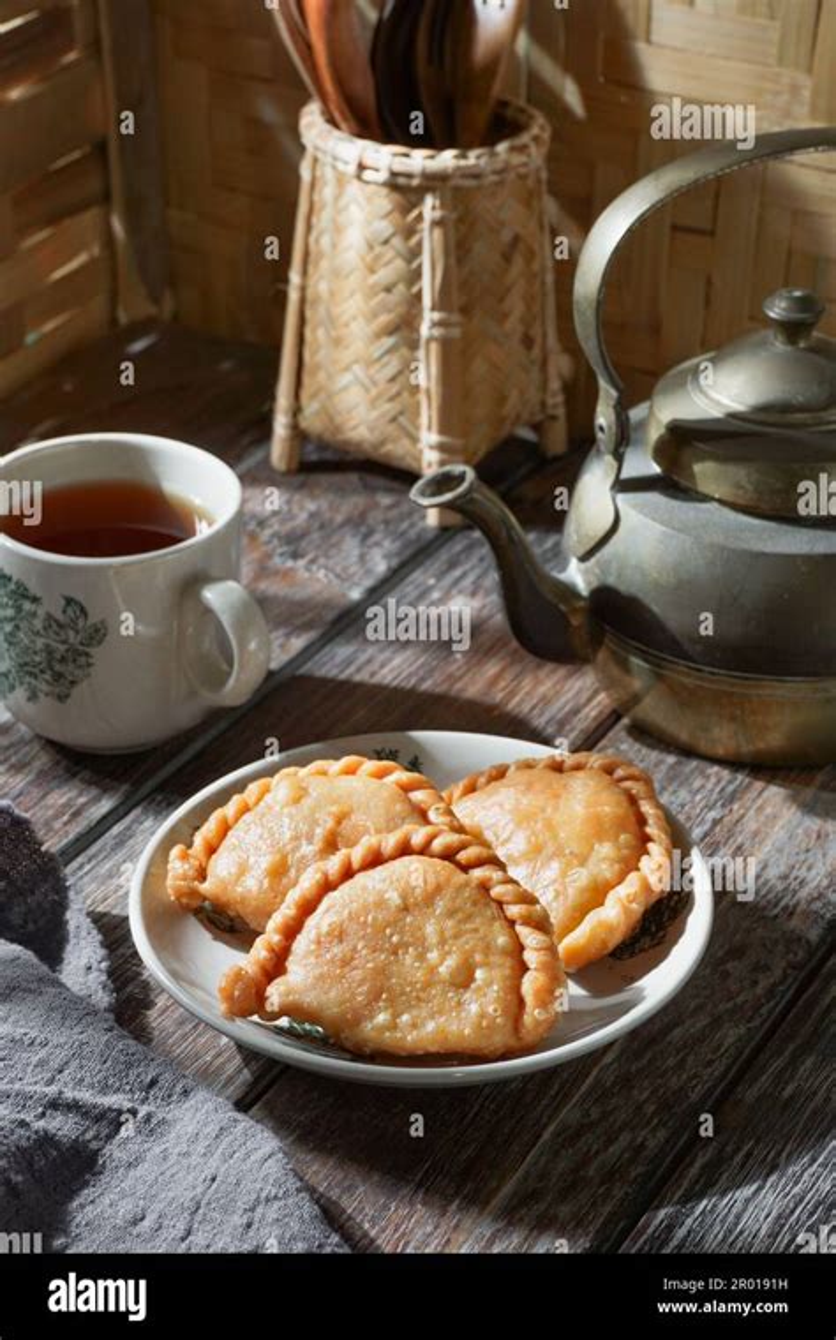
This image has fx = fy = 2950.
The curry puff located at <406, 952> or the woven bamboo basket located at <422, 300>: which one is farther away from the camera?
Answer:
woven bamboo basket
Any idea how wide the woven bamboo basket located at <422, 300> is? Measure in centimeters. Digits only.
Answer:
10.5
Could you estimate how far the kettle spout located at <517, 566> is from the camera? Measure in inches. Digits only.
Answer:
40.5
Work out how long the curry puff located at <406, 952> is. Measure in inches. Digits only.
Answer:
3.8
